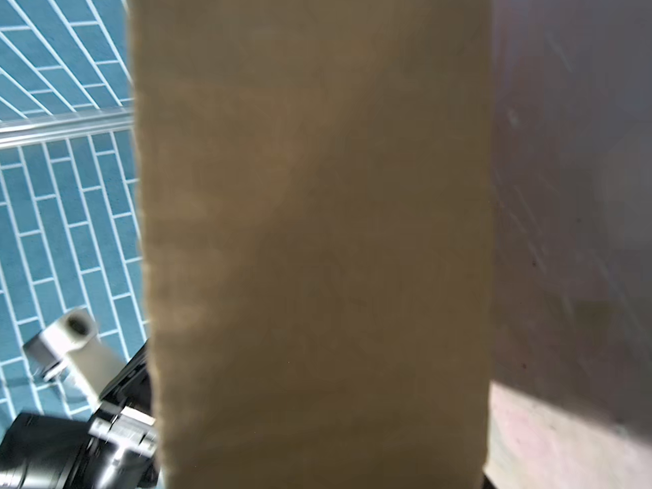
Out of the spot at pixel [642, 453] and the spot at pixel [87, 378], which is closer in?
the spot at pixel [642, 453]
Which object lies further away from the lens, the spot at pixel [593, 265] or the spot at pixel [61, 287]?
the spot at pixel [61, 287]
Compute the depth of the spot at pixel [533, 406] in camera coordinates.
112 mm
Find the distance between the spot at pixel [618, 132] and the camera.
72 mm
